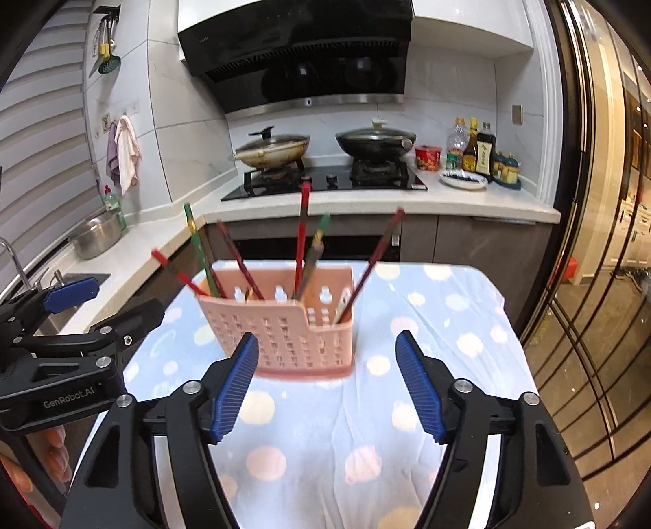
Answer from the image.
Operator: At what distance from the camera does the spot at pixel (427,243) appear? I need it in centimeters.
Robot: Its depth is about 78.5 centimeters.
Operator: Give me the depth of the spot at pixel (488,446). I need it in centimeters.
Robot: Estimated at 20.6 centimeters.
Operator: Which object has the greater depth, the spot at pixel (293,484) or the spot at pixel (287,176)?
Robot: the spot at pixel (287,176)
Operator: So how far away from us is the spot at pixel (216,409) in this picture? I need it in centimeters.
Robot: 6.8 centimeters from the camera.
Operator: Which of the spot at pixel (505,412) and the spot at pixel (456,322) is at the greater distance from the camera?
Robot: The spot at pixel (456,322) is farther.
